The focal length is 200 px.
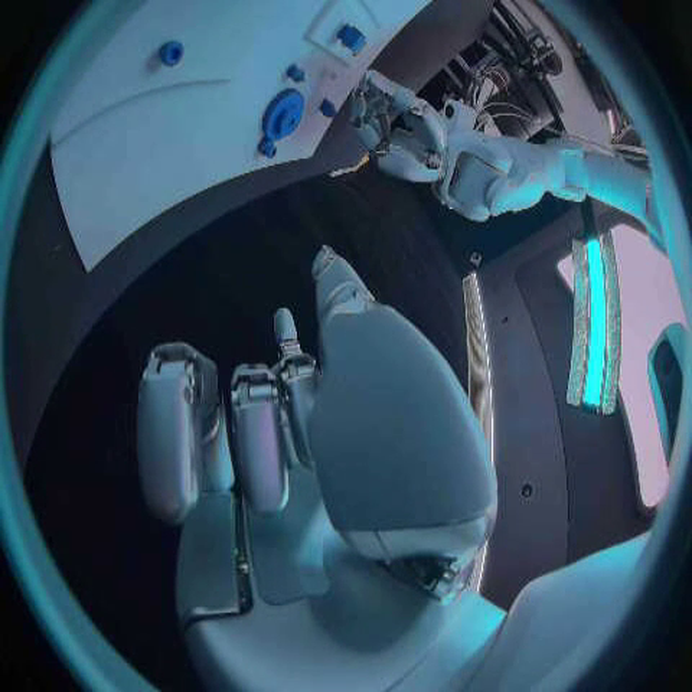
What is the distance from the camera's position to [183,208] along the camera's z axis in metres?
0.168

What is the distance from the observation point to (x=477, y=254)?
6.909 ft

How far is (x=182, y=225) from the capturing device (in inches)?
7.26

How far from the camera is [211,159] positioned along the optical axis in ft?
0.480

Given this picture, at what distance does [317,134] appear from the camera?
0.904 ft

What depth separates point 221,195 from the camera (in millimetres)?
216

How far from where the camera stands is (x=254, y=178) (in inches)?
9.87

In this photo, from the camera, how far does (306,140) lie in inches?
10.41

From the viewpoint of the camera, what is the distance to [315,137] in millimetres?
276
